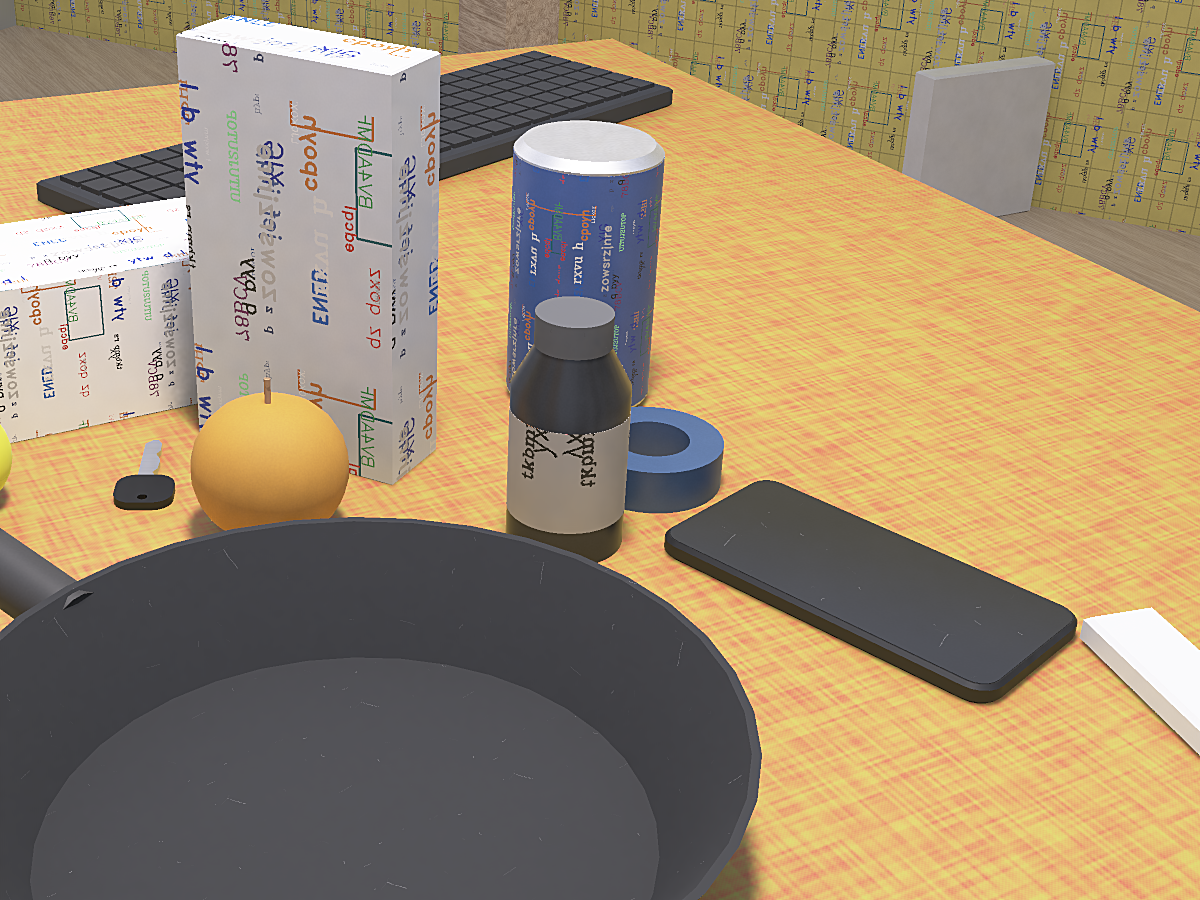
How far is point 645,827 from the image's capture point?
53.7 centimetres

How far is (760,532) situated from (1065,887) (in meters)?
0.207

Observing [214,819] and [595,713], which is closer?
[214,819]

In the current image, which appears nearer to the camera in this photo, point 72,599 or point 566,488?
point 72,599

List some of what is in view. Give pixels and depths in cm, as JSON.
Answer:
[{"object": "key", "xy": [145, 484], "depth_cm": 71.1}]

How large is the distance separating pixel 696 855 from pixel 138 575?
0.213 meters

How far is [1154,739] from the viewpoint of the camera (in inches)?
23.57

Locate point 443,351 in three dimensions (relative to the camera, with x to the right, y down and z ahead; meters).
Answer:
(-0.076, -0.048, 0.849)

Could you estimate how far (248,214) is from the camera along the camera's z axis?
701 millimetres

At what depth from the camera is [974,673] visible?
61.4 cm

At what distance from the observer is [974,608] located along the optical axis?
65.2 centimetres

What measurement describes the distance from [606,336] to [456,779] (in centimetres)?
18.1

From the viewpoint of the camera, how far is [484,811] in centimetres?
54.0

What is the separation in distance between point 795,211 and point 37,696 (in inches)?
24.81

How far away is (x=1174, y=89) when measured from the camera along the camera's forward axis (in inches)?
128.40

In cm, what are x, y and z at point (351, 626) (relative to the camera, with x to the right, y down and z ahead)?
(-8.7, 6.2, 61.0)

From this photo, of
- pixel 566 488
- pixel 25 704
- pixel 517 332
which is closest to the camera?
pixel 25 704

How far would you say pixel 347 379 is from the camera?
2.343ft
